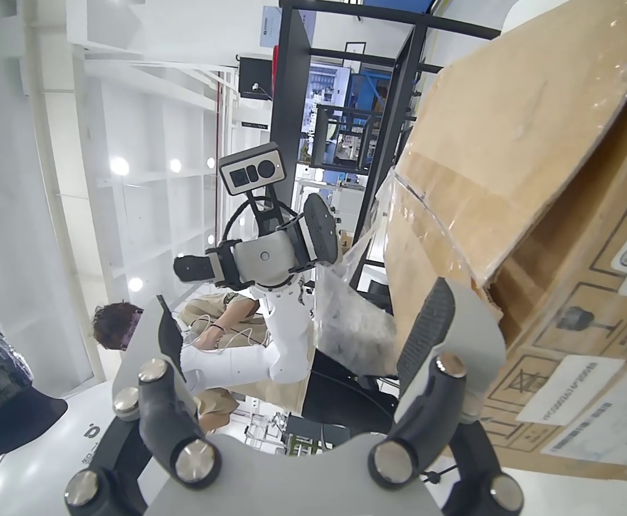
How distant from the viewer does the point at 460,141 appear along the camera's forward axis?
0.18 m

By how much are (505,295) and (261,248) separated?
7.52 inches

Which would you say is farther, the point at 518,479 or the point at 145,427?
the point at 518,479

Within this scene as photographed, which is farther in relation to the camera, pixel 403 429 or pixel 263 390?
pixel 263 390

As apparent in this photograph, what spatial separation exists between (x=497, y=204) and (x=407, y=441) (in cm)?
10.2

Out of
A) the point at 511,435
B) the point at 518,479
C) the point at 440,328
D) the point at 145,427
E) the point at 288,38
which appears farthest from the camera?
the point at 288,38

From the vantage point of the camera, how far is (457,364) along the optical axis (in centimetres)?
7.0

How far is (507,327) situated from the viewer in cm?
11.2

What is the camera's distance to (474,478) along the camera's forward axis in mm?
65

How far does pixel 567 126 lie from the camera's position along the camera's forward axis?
0.277ft

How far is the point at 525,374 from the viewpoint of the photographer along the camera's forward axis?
0.383 ft

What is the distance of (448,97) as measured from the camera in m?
0.23

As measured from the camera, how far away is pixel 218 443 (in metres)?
0.06

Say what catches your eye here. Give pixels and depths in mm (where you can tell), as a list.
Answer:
- tape [347,303]
- box [512,161]: 112 mm

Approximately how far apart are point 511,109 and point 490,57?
7.0cm

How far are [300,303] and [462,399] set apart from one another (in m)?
0.37

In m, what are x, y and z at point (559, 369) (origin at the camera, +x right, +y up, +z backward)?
(0.110, -0.050, -0.113)

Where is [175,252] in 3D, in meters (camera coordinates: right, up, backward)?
(-2.720, 0.073, -5.114)
